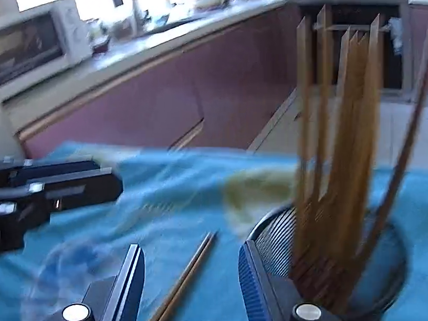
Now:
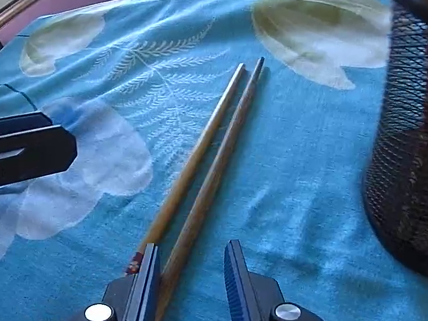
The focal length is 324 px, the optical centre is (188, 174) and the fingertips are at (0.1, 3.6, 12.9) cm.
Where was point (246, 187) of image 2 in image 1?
out of view
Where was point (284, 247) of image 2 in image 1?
out of view
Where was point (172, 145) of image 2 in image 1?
[153, 292]
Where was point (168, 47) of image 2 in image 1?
[161, 210]
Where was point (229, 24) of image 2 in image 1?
[206, 196]
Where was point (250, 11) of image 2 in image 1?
[223, 186]
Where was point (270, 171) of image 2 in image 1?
[208, 315]
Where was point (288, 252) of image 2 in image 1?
out of view
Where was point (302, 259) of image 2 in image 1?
out of view
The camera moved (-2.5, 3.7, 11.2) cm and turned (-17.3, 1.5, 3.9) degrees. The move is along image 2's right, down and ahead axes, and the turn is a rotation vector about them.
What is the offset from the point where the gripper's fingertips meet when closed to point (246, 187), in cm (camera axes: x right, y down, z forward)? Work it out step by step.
Same point in image 1: out of view, so can't triangulate
Estimated depth ≈ 15.0 cm
Right of the camera = (x - centre x) * depth / focal length = (246 - 188) * 15.0 / 324 = 2.7 cm
Down from the camera = (y - centre y) * depth / focal length = (187 - 174) * 15.0 / 324 = 0.6 cm
From the fingertips = (right, down, depth) - fingertips = (2.7, 0.6, 15.0) - (0.1, 3.6, 12.9) = (2.6, -3.0, 2.1) cm
Between the fingers? no
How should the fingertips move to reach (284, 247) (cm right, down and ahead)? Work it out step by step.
Same point in image 1: out of view, so can't triangulate
Estimated depth ≈ 12.5 cm
Right of the camera ≈ 3.9 cm
Down from the camera ≈ 3.0 cm
From the fingertips = (right, down, depth) - fingertips = (3.9, 3.0, 12.5) - (0.1, 3.6, 12.9) = (3.8, -0.6, -0.4) cm
Between the fingers? maybe
